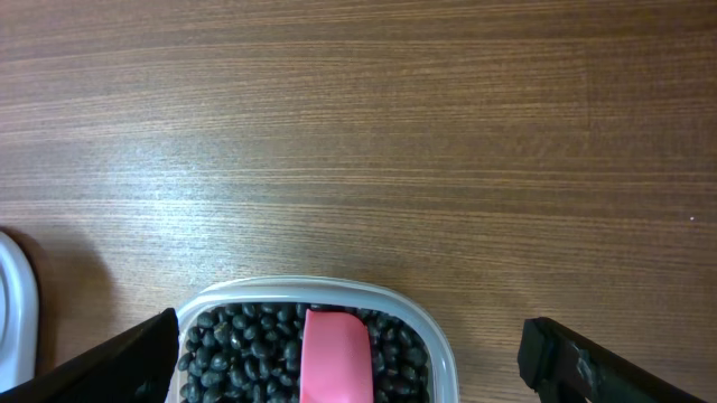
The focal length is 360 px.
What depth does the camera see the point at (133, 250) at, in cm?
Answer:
Estimated at 29.6 centimetres.
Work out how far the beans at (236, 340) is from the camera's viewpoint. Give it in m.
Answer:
Maybe 0.197 metres.
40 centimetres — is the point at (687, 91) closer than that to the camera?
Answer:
Yes.
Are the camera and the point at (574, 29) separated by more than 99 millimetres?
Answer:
Yes.
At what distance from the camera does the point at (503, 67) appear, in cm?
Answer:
It's roughly 24.8 centimetres from the lens.
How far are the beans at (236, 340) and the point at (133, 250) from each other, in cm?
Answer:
roughly 15.7 centimetres
